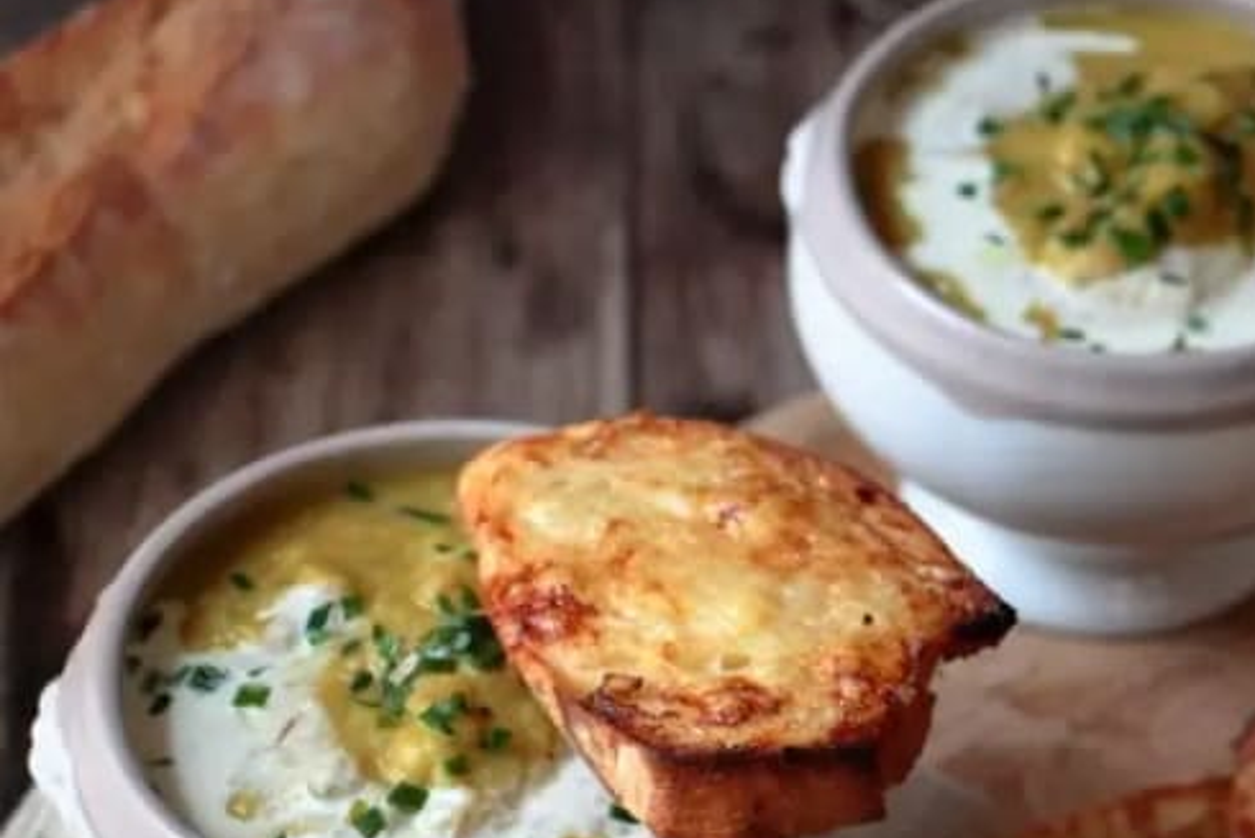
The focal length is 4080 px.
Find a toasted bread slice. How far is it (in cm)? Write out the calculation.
Pixel: (720, 618)
Opposite edges: (459, 485), (925, 726)
Apparent size = sqrt((925 - 459)^2 + (726 - 485)^2) = 525 px
Physical size ≈ 8.3 cm
Depth = focal length * physical size / apparent size = 4080 * 8.3 / 525 = 64.5 cm
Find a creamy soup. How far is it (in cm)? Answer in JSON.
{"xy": [1133, 180], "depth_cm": 77.0}
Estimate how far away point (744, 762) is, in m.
0.622
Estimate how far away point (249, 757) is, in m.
0.644
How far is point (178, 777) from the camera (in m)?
0.643
